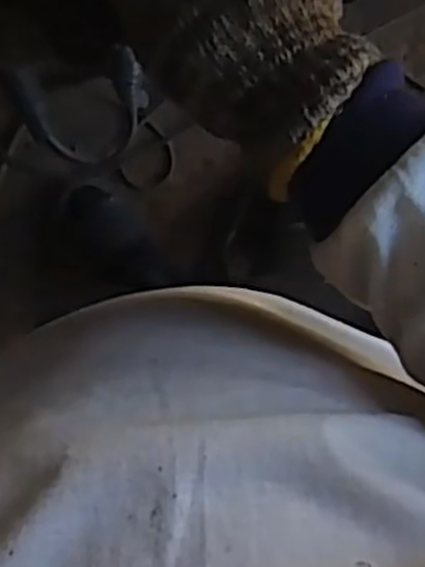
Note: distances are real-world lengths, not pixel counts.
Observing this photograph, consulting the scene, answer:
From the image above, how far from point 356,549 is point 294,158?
0.421 ft

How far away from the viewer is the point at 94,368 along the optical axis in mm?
296

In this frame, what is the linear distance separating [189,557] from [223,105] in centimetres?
14.8

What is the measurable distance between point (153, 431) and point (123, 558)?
0.035 m

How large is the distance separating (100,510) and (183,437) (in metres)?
0.030

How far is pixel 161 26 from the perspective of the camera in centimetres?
28.5

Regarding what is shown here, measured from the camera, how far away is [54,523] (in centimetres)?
24.2

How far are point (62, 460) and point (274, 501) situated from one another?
0.062m

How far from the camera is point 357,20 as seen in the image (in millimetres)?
1156

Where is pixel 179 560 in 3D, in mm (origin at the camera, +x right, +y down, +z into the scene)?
(-8, 73, 236)

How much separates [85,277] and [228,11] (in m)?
1.039

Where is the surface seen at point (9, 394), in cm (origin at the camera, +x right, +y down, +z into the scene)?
(-6.8, 3.6, 30.1)

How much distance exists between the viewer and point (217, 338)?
12.16 inches

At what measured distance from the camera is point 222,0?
0.904 ft

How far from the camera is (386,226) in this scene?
0.282 metres

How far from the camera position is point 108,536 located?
9.47 inches

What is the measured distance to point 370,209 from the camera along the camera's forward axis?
0.912 feet

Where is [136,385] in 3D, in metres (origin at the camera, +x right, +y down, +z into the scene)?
(-0.024, 0.032, 0.283)
